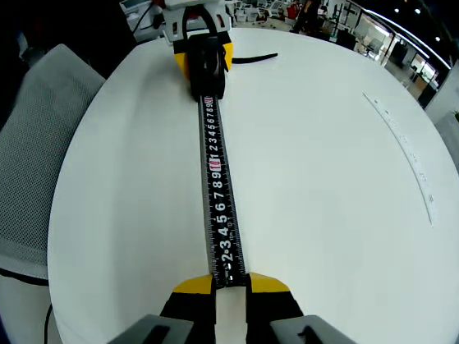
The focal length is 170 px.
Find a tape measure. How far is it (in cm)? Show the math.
Pixel: (222, 225)
Opposite edges: (203, 193), (232, 189)
Apparent size = sqrt((232 - 203)^2 + (193 - 189)^2) = 29 px
Actual size ≈ 2.3 cm
Depth = focal length * actual size / apparent size = 170 * 2.3 / 29 = 13.5 cm
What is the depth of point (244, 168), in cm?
16.4
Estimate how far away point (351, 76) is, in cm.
28.8
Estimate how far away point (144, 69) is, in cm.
26.2
